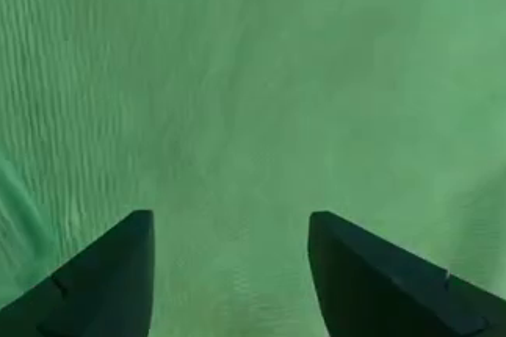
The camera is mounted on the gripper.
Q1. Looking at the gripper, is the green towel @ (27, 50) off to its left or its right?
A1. left

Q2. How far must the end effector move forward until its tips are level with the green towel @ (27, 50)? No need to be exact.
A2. roughly 4 cm

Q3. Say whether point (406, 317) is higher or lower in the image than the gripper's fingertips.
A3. lower

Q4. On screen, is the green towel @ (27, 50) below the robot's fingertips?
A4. no

